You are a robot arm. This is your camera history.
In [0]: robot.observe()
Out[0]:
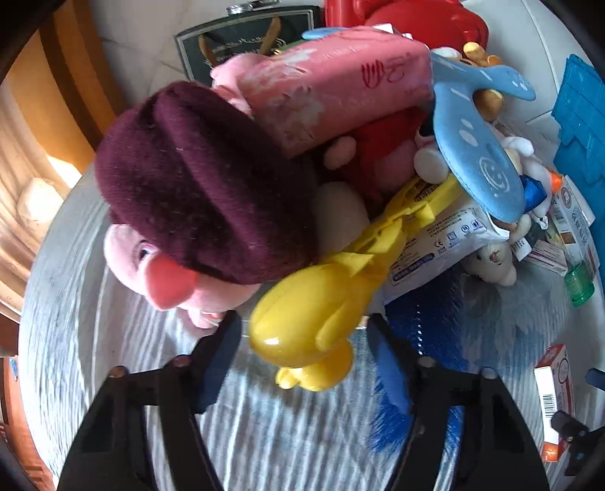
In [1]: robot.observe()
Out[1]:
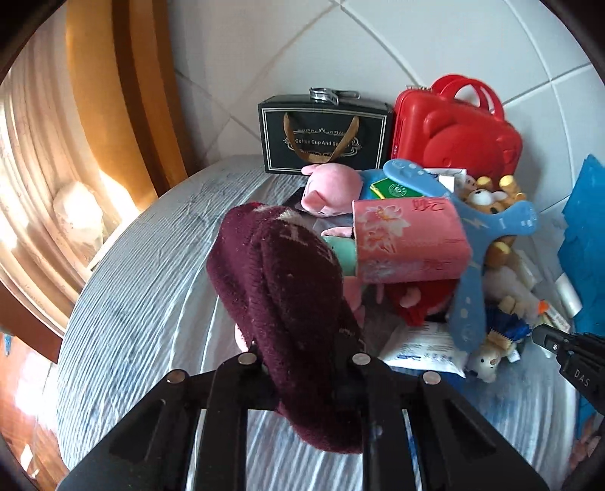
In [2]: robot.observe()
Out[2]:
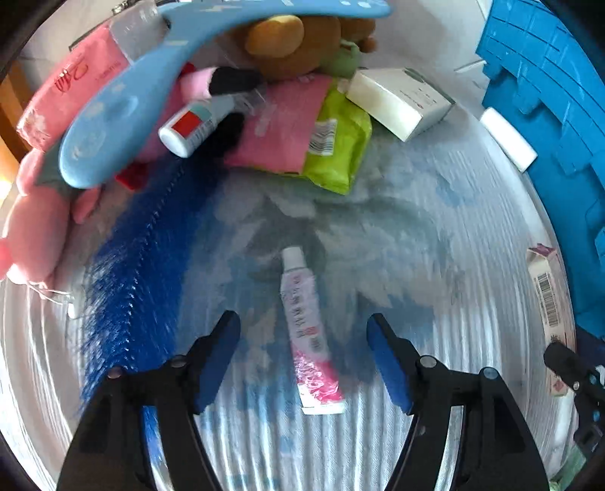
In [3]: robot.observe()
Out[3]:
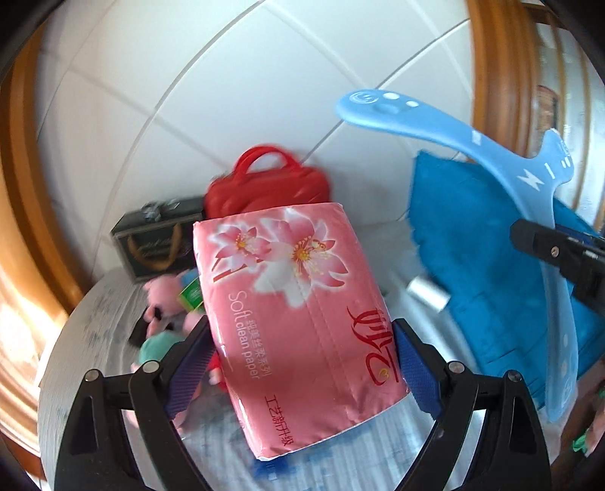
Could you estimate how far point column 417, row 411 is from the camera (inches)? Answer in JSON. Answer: {"answer_in": 11.3}
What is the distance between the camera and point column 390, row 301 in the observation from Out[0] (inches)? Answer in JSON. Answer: {"answer_in": 5.9}
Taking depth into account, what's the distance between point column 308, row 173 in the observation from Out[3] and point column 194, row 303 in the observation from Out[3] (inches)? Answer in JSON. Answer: {"answer_in": 14.4}
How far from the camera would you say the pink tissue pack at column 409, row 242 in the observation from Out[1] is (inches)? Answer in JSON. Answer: {"answer_in": 7.7}
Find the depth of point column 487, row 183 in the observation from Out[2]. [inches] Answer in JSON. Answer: {"answer_in": 6.6}
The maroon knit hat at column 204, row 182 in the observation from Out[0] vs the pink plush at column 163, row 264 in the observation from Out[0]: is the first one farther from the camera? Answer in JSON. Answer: {"answer": false}
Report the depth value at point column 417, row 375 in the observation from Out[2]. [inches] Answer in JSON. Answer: {"answer_in": 2.6}
